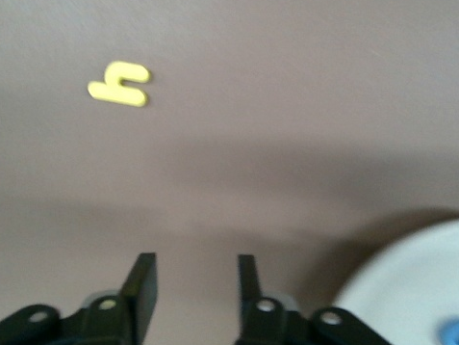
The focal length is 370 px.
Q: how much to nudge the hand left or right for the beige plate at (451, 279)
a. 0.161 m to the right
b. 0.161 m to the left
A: a.
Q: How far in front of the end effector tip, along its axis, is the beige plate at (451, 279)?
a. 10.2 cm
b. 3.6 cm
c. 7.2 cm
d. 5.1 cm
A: c.
